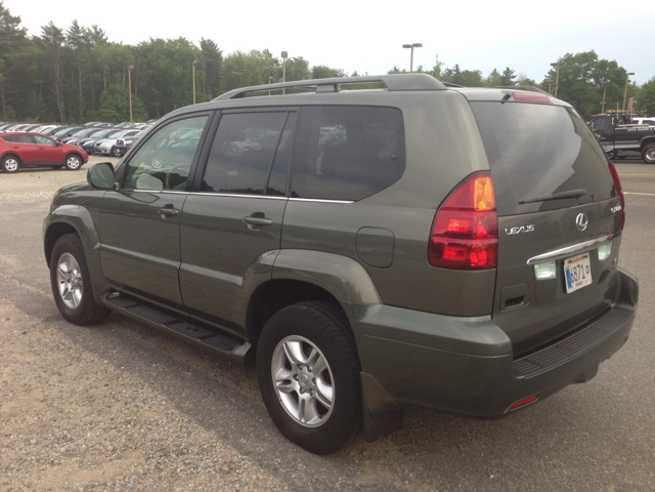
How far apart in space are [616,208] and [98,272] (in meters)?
3.65

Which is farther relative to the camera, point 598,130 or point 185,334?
point 598,130

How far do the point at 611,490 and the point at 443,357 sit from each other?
1103 mm

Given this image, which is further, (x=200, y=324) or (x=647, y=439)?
(x=200, y=324)

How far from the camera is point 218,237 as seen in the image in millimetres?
3277

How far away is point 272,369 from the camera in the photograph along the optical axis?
9.91 feet

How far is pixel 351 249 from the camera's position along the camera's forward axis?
8.48ft

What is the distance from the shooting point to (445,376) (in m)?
2.35

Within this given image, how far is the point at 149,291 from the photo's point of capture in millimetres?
3957

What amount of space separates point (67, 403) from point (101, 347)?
3.07ft

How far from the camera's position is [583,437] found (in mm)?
3072

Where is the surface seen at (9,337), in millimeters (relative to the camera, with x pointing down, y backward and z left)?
(749, -4594, 2597)

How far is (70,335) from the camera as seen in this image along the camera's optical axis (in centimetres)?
463

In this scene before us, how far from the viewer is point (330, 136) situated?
289 centimetres

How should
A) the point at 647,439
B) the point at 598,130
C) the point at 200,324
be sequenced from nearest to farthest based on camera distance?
the point at 647,439
the point at 200,324
the point at 598,130

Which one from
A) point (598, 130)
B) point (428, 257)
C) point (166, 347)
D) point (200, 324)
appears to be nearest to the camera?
point (428, 257)

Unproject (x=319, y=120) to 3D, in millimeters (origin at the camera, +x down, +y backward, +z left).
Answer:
(-662, -2969, 41)

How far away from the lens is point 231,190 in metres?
3.32

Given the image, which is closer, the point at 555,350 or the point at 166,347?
the point at 555,350

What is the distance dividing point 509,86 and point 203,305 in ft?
7.11

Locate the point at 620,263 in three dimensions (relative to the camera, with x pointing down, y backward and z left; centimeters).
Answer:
(22, -698, -364)

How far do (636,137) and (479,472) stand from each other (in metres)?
23.4

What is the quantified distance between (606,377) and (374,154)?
2415 mm
